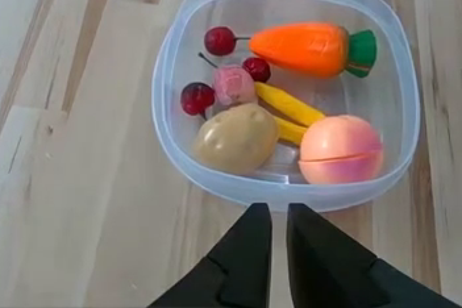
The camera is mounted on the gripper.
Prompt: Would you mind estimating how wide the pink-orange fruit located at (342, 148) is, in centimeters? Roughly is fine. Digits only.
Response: 5

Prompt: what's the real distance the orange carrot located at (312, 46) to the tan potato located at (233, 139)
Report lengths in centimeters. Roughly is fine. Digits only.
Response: 9

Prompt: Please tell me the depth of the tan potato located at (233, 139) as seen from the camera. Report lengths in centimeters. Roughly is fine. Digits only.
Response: 27

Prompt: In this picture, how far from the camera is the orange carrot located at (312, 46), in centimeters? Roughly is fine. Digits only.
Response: 30

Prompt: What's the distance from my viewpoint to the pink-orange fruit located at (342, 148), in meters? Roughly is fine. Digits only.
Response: 0.27

